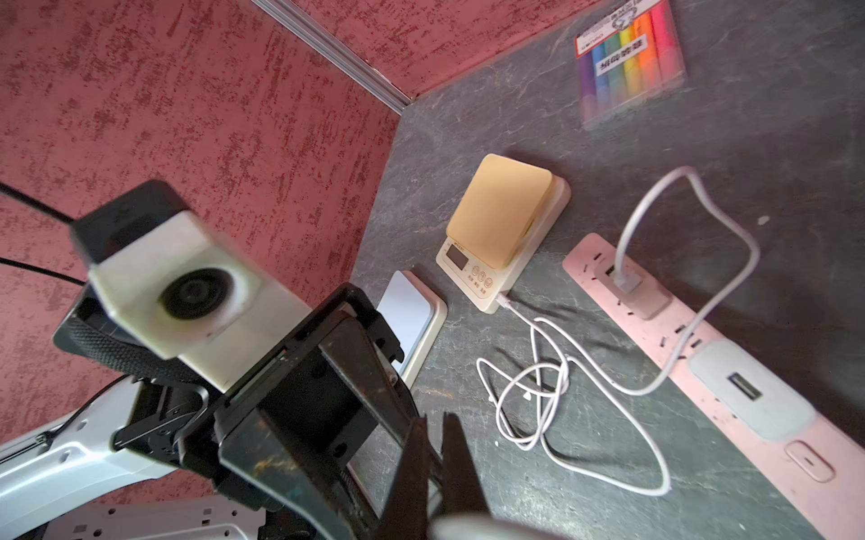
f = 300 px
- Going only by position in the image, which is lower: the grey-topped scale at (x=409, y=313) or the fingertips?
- the fingertips
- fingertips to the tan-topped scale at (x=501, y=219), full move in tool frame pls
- 0.090 m right; 0.036 m down; 0.304 m forward
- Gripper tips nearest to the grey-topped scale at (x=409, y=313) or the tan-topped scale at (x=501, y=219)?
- the tan-topped scale
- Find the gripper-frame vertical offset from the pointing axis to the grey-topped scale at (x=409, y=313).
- 0.184 m down
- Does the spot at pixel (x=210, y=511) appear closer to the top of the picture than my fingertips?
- no
